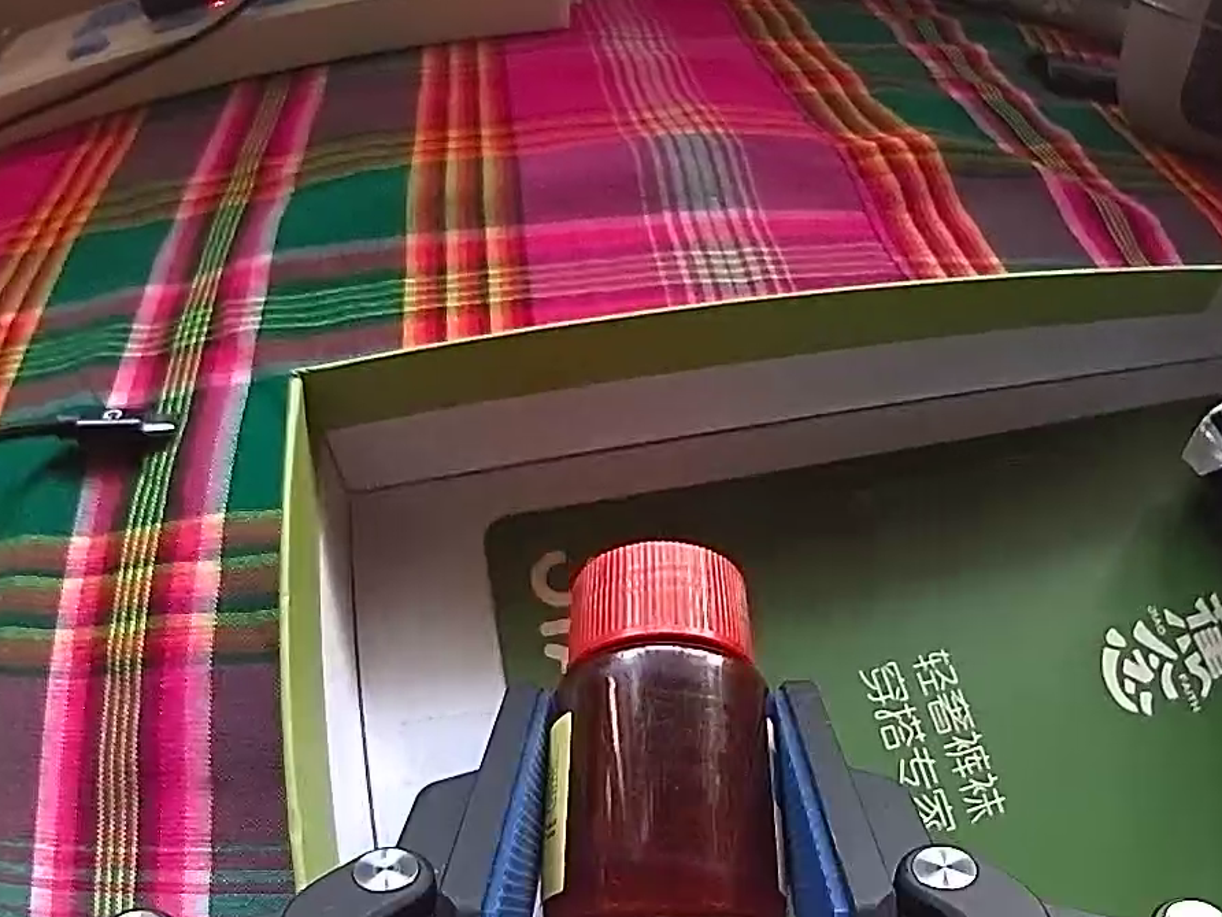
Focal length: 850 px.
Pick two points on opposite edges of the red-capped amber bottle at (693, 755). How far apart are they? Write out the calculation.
Actual size ≈ 2.5 cm
Edges: (569, 755), (770, 755)
Apparent size = 770 - 569 = 201 px
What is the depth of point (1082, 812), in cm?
12.6
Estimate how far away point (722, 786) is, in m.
0.10
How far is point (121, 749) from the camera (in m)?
0.12
